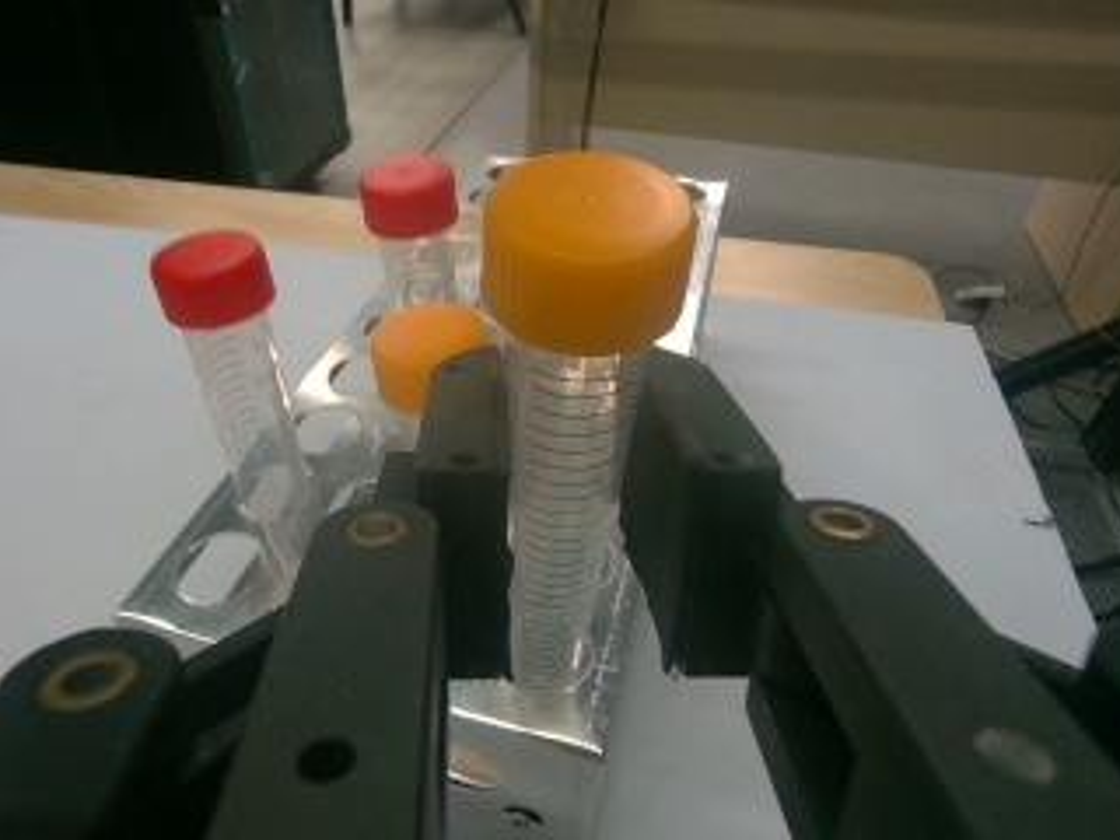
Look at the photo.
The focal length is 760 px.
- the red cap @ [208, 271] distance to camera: 5.3 inches
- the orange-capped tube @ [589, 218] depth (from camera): 2.5 inches
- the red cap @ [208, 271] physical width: 0.8 inches
